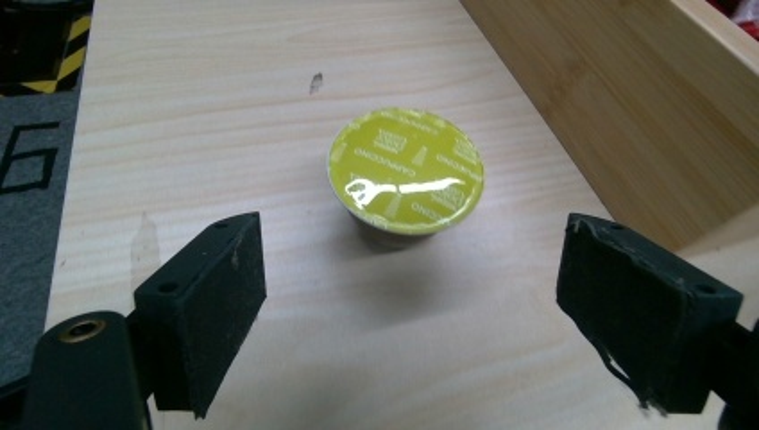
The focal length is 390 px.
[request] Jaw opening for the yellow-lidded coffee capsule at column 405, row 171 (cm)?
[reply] 4.8
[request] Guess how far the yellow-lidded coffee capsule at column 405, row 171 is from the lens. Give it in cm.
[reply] 12.1
